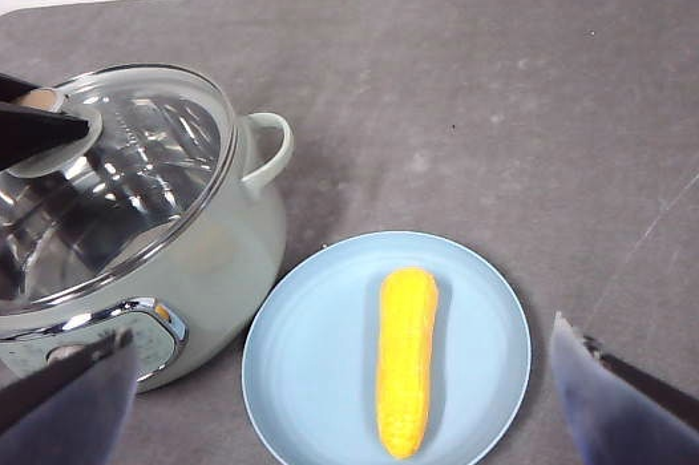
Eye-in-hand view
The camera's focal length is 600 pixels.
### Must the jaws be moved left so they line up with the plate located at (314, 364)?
Yes.

